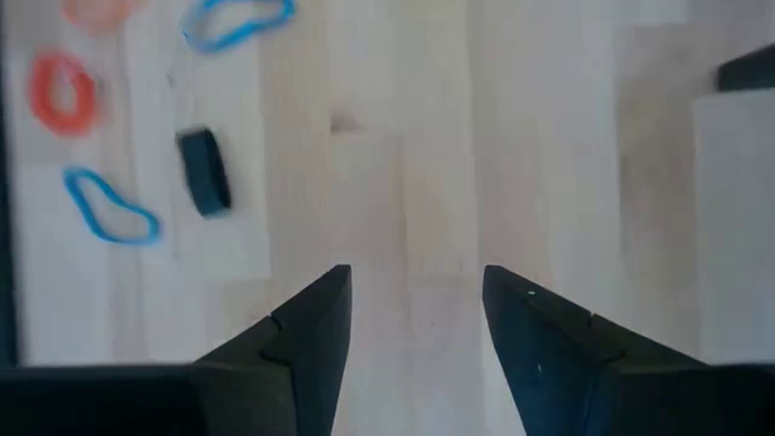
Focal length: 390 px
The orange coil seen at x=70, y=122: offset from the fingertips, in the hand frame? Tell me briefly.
Approximately 232 mm to the left, 20 mm up and 182 mm forward.

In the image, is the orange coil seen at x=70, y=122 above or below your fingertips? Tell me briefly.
In the image, the orange coil seen at x=70, y=122 is above the fingertips.

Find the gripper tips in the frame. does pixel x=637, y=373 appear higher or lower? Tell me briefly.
In the frame, pixel x=637, y=373 appears lower than the gripper tips.

